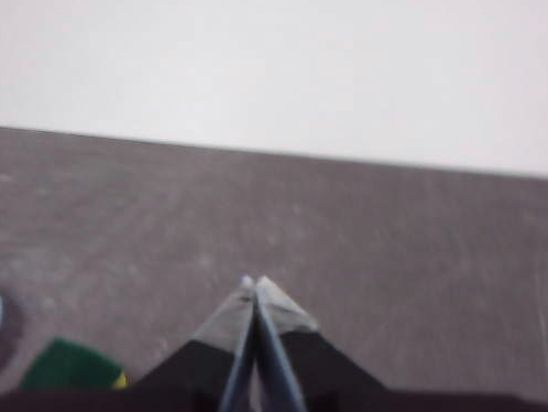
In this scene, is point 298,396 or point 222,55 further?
point 222,55

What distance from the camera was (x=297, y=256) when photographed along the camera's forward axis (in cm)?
54.6

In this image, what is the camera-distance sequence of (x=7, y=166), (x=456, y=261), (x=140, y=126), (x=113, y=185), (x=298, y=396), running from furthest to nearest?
1. (x=140, y=126)
2. (x=7, y=166)
3. (x=113, y=185)
4. (x=456, y=261)
5. (x=298, y=396)

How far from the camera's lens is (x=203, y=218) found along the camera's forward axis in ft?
2.015

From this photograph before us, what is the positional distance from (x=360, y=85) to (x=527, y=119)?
0.242 meters

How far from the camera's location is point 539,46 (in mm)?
681

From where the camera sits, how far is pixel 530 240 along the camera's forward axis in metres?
0.587

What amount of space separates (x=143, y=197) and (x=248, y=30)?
301 mm

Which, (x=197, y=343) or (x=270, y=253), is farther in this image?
(x=270, y=253)

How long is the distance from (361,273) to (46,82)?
0.656 metres

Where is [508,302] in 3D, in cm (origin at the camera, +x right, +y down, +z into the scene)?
(22.3, 9.1, 48.4)

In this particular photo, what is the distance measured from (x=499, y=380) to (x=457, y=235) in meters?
0.224

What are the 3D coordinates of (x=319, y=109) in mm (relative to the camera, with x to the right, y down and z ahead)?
(72, -153, 787)

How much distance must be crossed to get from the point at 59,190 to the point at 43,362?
38.0cm

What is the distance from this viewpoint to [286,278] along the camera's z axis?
50.9 centimetres

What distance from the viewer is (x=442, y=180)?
2.425 ft

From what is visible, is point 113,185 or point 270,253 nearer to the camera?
point 270,253

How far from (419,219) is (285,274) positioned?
8.27 inches

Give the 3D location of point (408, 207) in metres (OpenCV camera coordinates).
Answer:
(0.176, 0.002, 0.657)

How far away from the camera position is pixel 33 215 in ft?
2.003

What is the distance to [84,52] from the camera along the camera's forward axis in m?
0.812

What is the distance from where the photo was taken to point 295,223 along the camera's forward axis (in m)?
0.612

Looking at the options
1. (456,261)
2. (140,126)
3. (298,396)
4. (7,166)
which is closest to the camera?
(298,396)
